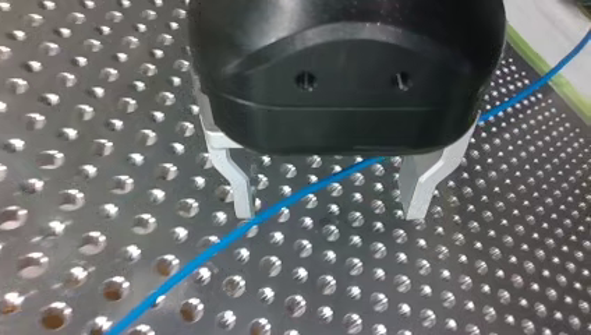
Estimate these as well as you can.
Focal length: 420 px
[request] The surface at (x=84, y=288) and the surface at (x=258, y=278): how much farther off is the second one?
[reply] Looks like 3.2 centimetres.
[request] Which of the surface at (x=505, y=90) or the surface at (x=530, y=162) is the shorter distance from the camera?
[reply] The closer one is the surface at (x=530, y=162).
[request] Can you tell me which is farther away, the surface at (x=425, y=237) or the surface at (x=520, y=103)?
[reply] My answer is the surface at (x=520, y=103).
